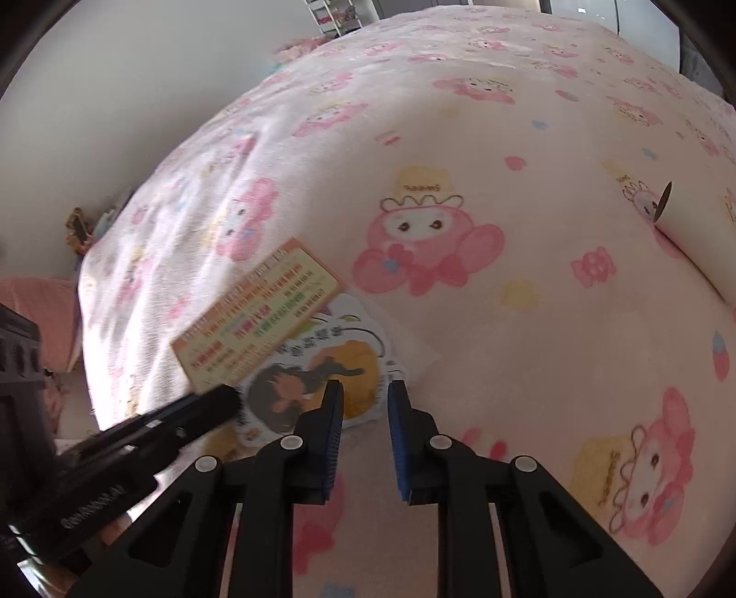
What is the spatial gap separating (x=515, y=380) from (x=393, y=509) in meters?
0.08

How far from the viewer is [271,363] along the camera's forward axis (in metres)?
0.14

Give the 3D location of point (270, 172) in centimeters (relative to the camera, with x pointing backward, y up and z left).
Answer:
(-22.4, 12.9, 8.5)

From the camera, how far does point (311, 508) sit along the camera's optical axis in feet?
0.36

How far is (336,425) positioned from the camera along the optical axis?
94 millimetres

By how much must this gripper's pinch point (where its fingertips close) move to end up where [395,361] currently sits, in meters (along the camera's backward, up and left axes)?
(-0.002, 0.015, -0.014)

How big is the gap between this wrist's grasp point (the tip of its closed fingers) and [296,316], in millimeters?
56

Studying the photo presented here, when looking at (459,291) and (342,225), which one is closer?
(459,291)

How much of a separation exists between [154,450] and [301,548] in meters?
0.08

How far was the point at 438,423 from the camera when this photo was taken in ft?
0.38

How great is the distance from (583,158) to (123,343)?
451 millimetres

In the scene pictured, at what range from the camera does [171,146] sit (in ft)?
4.12

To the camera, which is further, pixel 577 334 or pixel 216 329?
pixel 216 329

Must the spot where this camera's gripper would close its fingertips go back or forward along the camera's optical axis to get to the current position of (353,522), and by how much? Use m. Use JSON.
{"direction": "back", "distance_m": 0.027}

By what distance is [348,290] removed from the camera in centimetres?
15.3

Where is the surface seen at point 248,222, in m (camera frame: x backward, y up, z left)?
(-0.201, 0.072, 0.091)

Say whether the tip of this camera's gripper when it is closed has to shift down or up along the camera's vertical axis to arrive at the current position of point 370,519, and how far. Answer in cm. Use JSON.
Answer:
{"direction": "down", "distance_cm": 5.3}

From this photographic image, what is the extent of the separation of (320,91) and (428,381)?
17.15 inches

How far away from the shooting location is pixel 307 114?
0.29 m

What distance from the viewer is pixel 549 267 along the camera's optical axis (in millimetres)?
125

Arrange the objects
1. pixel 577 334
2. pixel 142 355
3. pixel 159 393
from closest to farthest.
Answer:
pixel 577 334, pixel 159 393, pixel 142 355

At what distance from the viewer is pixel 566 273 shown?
0.12 metres

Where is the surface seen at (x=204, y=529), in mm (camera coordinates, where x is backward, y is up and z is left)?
(-43, -49, 36)

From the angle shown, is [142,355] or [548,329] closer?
[548,329]

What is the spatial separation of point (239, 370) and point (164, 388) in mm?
79

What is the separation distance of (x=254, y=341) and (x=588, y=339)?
173 mm

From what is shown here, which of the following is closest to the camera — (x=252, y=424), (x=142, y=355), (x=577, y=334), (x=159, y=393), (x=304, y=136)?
(x=577, y=334)
